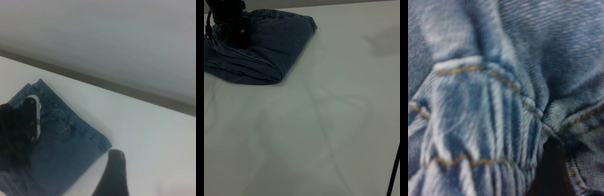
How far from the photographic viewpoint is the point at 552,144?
0.382ft

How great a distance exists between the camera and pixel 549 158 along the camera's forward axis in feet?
0.341

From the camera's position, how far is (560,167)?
0.317 ft

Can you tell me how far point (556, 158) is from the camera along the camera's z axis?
4.06 inches

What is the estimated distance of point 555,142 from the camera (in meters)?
0.119

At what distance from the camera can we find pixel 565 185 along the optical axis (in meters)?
0.084

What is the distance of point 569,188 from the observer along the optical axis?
0.083m

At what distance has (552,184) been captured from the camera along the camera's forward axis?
0.085m
